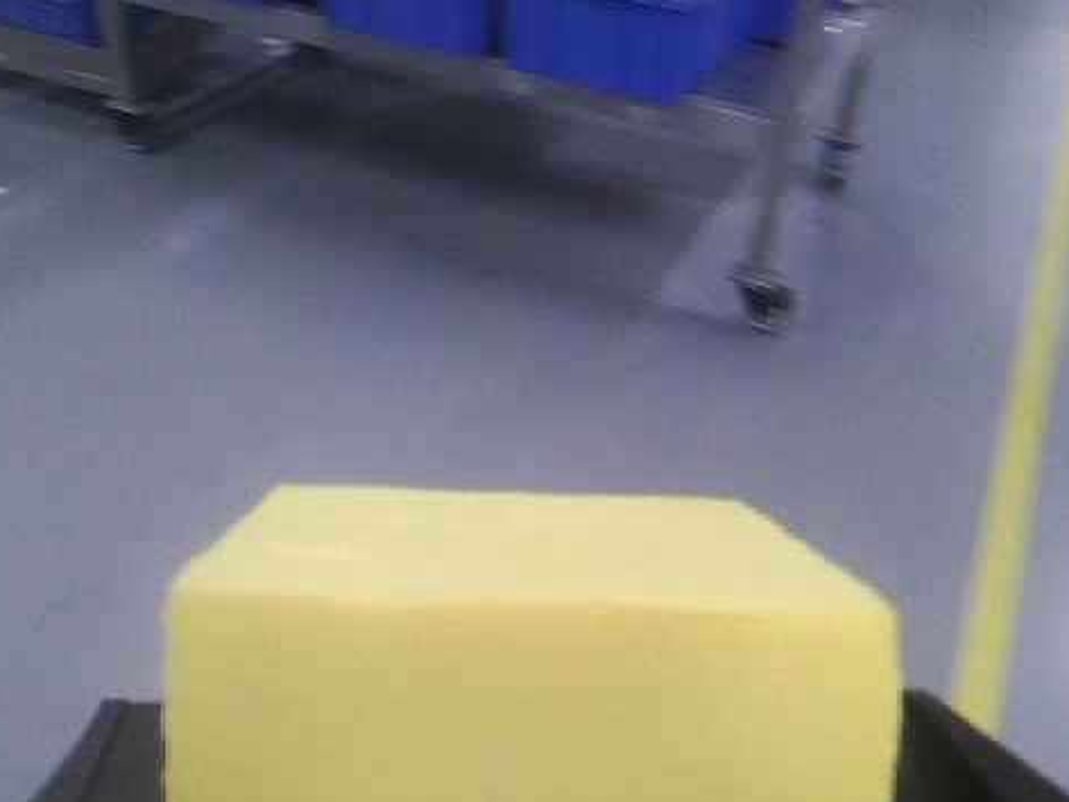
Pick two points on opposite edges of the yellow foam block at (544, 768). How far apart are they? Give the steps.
Physical size ≈ 5.8 cm
Edges: (168, 768), (891, 768)
Size in pixels = 891 - 168 = 723 px
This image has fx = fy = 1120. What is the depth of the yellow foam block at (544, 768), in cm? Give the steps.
Depth = focal length · physical size / size in pixels = 1120 · 5.8 / 723 = 9.0 cm
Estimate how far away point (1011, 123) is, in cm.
286.8
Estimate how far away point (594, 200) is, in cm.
244.8
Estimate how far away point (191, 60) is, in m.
2.924
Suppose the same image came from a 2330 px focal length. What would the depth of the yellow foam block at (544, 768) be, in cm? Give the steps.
Depth = focal length · physical size / size in pixels = 2330 · 5.8 / 723 = 18.7 cm
